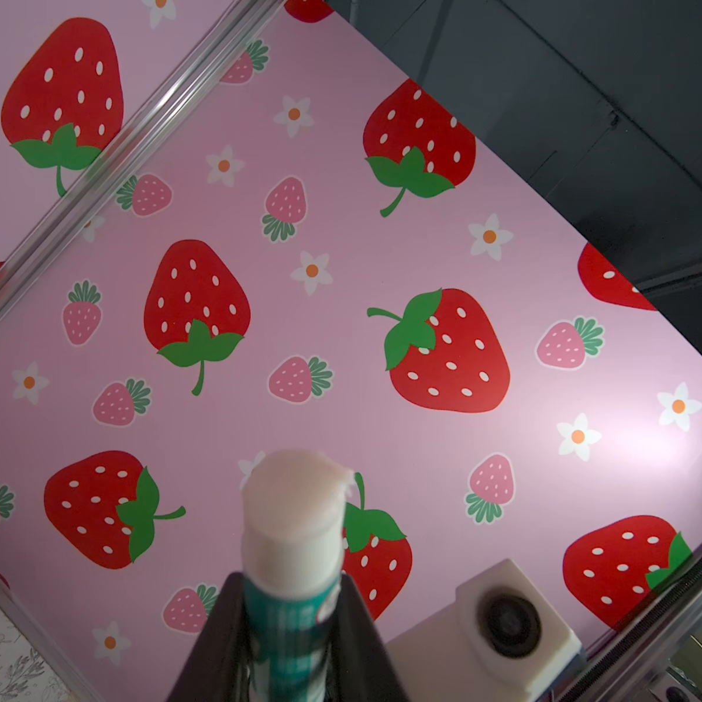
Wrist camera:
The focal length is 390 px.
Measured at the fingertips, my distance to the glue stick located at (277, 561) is 3.4 cm.
